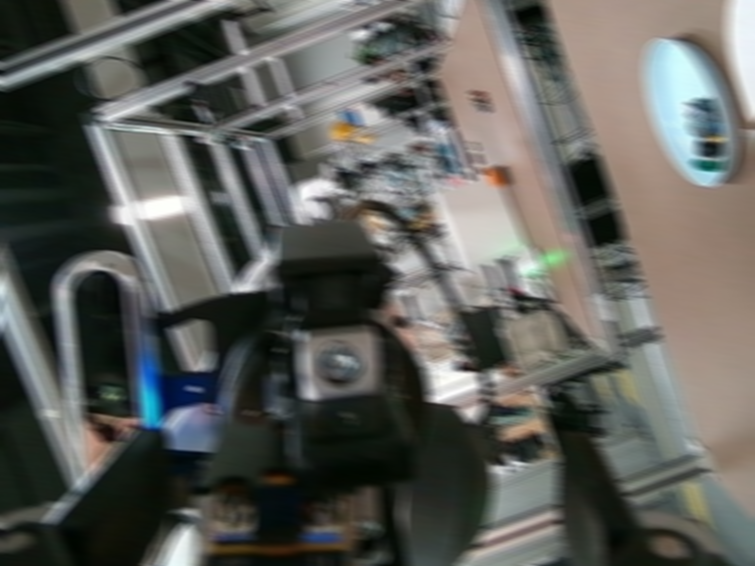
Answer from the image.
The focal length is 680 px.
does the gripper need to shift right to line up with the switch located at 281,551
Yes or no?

no

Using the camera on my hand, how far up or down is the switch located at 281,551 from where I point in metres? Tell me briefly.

0.023 metres down.

